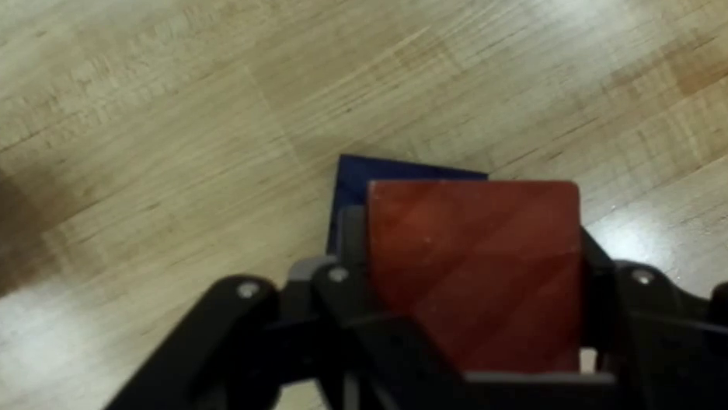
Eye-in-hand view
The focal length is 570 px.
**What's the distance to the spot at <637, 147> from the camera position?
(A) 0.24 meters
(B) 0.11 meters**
A

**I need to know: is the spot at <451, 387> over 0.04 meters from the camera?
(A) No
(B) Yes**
B

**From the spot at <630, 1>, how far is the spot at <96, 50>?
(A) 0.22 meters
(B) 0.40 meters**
A

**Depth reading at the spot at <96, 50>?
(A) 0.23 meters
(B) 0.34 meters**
A

